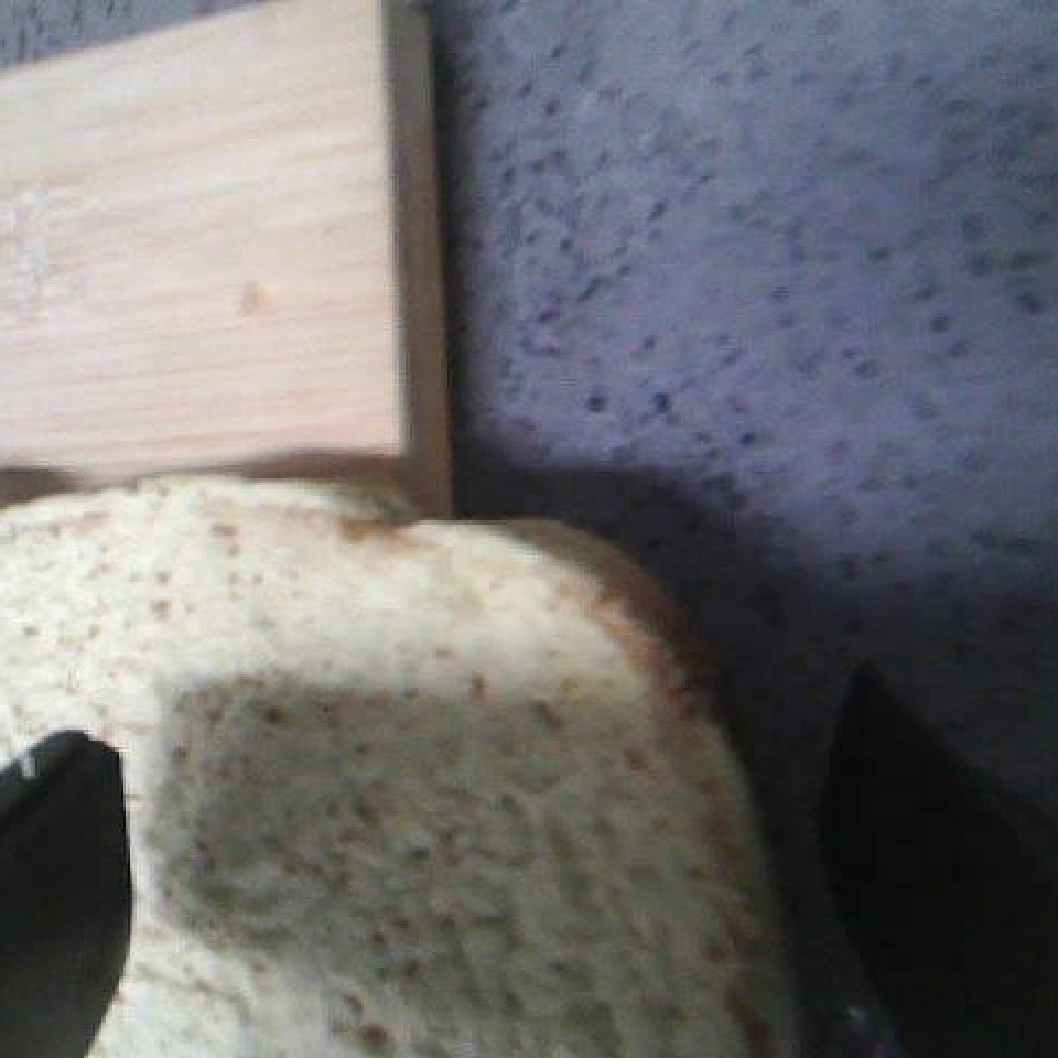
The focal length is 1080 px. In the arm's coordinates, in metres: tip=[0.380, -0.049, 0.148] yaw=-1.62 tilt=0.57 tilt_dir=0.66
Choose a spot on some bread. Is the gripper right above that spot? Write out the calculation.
Bread: pixel (441, 816)
Spot straight below the gripper: (501, 787)
Error right in the image ~ -0.008 m
Error up in the image ~ -0.003 m
Image right, in the arm's axes = (cos(yaw), sin(yaw)) = (cos(-1.62), sin(-1.62)) = (-0.049, -0.999)
Image up, in the arm's axes = (-sin(yaw), cos(yaw)) = (0.999, -0.049)
Move = error right * image right + error up * image up = -0.008 * (-0.049, -0.999) + (-0.003) * (0.999, -0.049) = (-0.003, 0.008) m
Target = tip + move = (0.380, -0.049) + (-0.003, 0.008) = (0.377, -0.041) m
Distance to move = sqrt((-0.003)**2 + 0.008**2) = 0.009 m
Lined up (within 0.02 m)? 0.009 < 0.02, so yes
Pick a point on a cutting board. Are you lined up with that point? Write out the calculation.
Cutting board: pixel (142, 254)
Spot straight below the gripper: (501, 787)
Error right in the image ~ -0.063 m
Error up in the image ~ 0.074 m
Image right, in the arm's axes = (cos(yaw), sin(yaw)) = (cos(-1.62), sin(-1.62)) = (-0.049, -0.999)
Image up, in the arm's axes = (-sin(yaw), cos(yaw)) = (0.999, -0.049)
Move = error right * image right + error up * image up = -0.063 * (-0.049, -0.999) + 0.074 * (0.999, -0.049) = (0.077, 0.059) m
Target = tip + move = (0.380, -0.049) + (0.077, 0.059) = (0.457, 0.010) m
Distance to move = sqrt(0.077**2 + 0.059**2) = 0.097 m
Lined up (within 0.02 m)? 0.097 >= 0.02, so no
